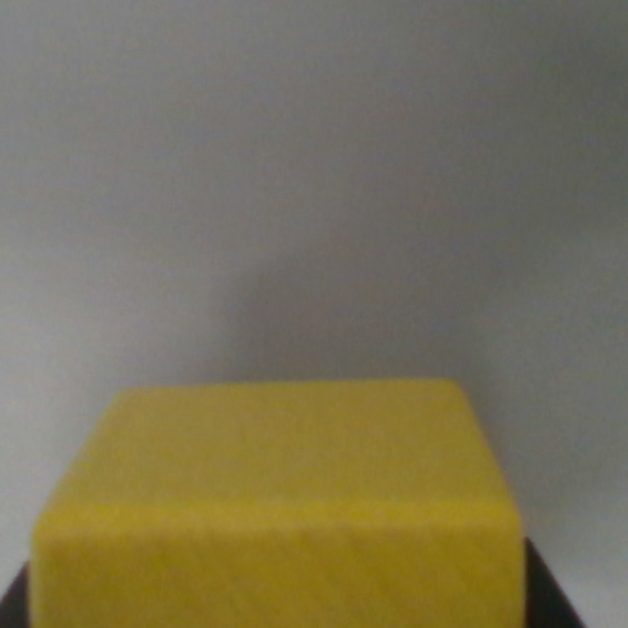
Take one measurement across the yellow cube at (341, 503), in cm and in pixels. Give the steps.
Real size ~ 4.0 cm
Edges: (48, 503), (513, 503)
Apparent size = 513 - 48 = 465 px
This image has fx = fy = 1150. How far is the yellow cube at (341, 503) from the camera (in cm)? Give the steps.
Distance = focal length * real size / apparent size = 1150 * 4.0 / 465 = 9.9 cm
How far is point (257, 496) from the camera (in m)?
0.102
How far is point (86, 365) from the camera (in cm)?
16.0
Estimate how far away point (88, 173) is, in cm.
15.8
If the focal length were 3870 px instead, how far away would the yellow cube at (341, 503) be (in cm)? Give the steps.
Distance = focal length * real size / apparent size = 3870 * 4.0 / 465 = 33.3 cm
